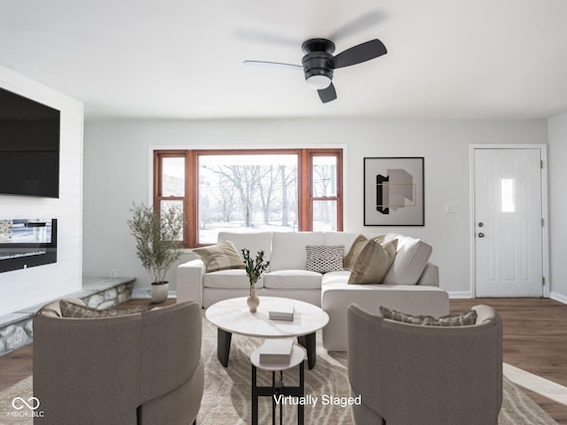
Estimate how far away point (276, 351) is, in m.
1.597
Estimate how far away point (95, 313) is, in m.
1.369
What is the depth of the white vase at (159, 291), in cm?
432.4
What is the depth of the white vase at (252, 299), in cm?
239.7
